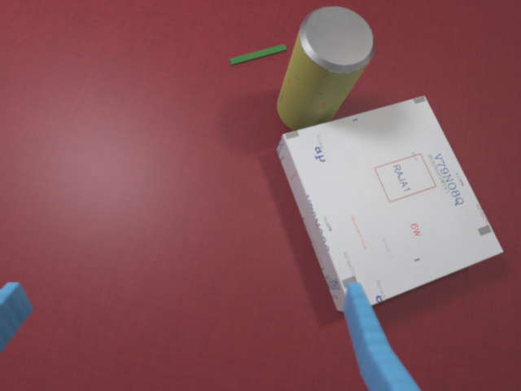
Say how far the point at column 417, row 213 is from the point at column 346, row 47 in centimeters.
17 centimeters
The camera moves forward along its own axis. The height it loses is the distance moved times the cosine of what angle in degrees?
17°
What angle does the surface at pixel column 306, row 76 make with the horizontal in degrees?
90°
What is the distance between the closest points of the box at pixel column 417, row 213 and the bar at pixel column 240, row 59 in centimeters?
12 centimeters
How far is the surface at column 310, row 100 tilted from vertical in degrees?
0°
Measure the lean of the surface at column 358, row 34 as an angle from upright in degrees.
90°
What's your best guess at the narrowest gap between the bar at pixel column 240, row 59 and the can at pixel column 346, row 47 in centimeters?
5 centimeters
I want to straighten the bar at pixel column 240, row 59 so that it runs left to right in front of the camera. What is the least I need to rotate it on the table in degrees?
22°
